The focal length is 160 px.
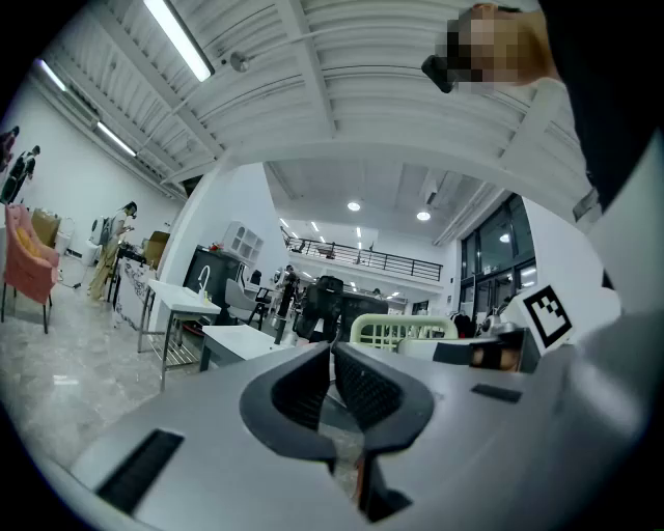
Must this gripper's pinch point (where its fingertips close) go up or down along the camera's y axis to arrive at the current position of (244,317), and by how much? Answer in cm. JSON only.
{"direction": "down", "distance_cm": 52.2}

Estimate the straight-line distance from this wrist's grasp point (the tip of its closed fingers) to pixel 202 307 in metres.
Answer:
1.51

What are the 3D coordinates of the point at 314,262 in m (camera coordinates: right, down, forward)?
(-0.774, -0.202, 7.547)

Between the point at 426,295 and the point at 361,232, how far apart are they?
175.60 inches

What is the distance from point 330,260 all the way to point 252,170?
5.01 metres

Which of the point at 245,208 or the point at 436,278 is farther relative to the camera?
the point at 436,278

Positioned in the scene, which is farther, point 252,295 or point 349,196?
point 349,196

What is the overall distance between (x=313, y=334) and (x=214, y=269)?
1460 millimetres

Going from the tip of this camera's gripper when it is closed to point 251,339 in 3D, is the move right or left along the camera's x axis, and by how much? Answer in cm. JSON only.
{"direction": "left", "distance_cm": 55.2}

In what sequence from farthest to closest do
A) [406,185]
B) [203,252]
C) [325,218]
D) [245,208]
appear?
1. [325,218]
2. [406,185]
3. [245,208]
4. [203,252]

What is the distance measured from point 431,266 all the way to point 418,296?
1.57m

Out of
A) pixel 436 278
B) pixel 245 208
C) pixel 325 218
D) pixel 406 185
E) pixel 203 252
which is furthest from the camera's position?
pixel 325 218

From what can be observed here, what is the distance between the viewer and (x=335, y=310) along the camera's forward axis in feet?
6.29

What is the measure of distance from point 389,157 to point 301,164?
233.45 inches

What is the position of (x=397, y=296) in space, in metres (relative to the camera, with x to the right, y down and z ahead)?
(3.424, 1.488, 7.592)

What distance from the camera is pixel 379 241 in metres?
7.54

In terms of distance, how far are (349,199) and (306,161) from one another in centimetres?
273.4

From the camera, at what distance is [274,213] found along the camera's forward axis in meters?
4.53

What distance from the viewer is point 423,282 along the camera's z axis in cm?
643.3

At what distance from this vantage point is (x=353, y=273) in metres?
7.12

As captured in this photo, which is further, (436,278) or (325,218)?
(325,218)

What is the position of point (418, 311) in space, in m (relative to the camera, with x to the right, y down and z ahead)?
(4.395, 2.240, 7.116)

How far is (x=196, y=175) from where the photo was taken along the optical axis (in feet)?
7.58

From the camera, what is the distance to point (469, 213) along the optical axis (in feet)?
13.98

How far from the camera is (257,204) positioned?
147.42 inches

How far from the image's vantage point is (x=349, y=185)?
6499 mm

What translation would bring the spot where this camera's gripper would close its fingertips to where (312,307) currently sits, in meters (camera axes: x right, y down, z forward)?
(-0.232, 0.449, 1.791)
